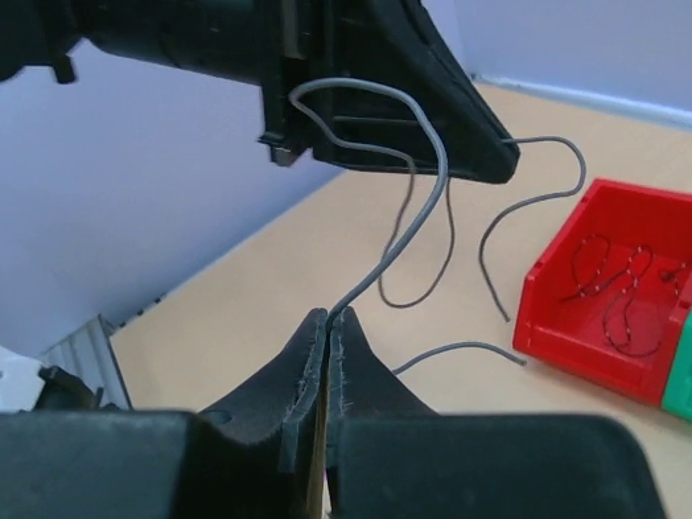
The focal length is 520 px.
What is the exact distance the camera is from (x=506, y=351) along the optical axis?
482 millimetres

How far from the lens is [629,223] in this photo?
1.597 ft

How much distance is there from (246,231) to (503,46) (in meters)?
0.502

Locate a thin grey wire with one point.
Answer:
(420, 219)

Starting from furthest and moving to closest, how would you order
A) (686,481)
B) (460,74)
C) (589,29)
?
(589,29), (686,481), (460,74)

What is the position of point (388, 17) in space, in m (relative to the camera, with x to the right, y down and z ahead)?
(0.016, -0.088, 0.187)

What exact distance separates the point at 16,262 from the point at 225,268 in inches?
10.33

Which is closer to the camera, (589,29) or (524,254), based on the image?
(524,254)

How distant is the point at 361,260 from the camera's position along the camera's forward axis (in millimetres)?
646

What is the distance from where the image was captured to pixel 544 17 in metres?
0.718

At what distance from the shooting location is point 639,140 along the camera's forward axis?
0.620 metres

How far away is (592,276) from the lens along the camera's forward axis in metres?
0.498

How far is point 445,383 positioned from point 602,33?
50.4cm

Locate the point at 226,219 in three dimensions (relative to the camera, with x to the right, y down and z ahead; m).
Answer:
(-0.181, -0.060, 0.793)

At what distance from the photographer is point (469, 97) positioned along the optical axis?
0.696ft

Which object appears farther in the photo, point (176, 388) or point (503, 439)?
point (176, 388)

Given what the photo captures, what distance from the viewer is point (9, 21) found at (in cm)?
21.2

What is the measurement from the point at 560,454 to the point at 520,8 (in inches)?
32.99
